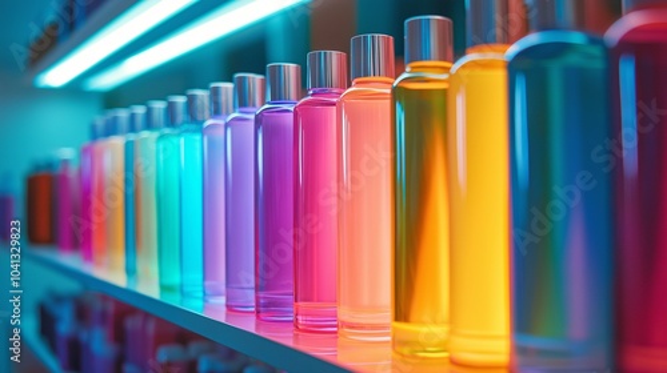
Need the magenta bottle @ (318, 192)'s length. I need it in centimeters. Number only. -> 17.9
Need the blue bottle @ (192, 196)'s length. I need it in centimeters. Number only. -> 16.4
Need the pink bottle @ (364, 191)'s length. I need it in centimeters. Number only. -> 18.4
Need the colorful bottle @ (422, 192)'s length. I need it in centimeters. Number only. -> 19.0
